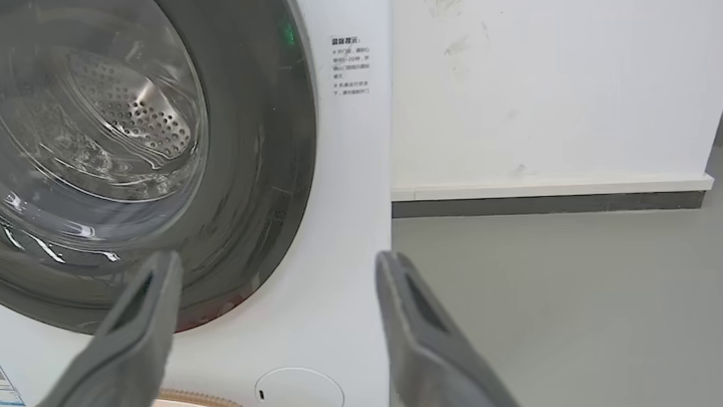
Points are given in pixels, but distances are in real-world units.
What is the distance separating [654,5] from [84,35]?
37.71 inches

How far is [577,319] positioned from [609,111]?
0.43 m

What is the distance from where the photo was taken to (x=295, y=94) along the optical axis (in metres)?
0.37

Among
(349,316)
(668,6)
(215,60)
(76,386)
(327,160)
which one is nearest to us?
(76,386)

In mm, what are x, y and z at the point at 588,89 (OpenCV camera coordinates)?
(425, -215, 1046)

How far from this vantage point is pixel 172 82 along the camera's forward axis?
18.47 inches

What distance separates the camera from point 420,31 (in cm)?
98.6

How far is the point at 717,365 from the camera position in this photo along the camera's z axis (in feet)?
2.58

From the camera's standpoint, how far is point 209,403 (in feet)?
1.75

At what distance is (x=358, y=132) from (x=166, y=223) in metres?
0.22

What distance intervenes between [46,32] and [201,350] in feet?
1.27

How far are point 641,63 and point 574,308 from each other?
479 millimetres

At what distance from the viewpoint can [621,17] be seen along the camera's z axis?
3.241ft

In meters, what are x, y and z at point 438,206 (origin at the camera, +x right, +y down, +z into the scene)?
(0.163, 0.007, 1.148)

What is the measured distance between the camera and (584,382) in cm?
75.9

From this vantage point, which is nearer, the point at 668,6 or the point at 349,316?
the point at 349,316

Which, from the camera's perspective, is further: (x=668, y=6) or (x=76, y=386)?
(x=668, y=6)

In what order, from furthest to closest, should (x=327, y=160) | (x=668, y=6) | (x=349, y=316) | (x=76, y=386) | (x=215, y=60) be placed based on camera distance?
(x=668, y=6), (x=349, y=316), (x=327, y=160), (x=215, y=60), (x=76, y=386)

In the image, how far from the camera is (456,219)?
3.809ft

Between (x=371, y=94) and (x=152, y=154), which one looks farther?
(x=152, y=154)

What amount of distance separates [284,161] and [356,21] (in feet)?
0.40

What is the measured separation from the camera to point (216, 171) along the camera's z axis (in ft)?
1.40

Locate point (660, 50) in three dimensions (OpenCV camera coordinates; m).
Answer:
(0.536, -0.277, 1.018)
